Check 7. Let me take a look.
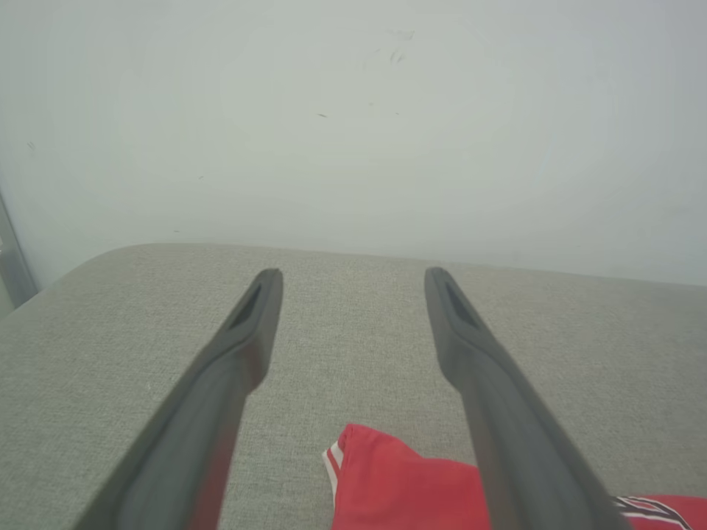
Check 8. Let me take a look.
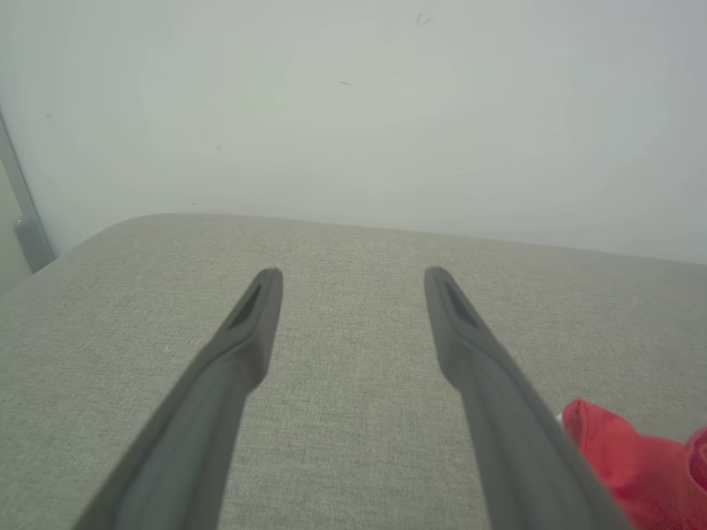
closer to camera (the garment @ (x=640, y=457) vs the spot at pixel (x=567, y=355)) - The garment @ (x=640, y=457).
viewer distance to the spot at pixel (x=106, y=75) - 582 mm.
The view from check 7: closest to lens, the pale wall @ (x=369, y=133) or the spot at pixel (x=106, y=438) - The spot at pixel (x=106, y=438).
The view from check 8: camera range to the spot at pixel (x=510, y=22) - 479 mm.
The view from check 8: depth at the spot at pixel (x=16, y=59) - 582 mm.
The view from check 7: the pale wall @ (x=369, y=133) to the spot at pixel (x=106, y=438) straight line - 510 mm.
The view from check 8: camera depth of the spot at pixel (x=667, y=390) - 259 mm.
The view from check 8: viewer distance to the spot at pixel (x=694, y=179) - 558 mm.
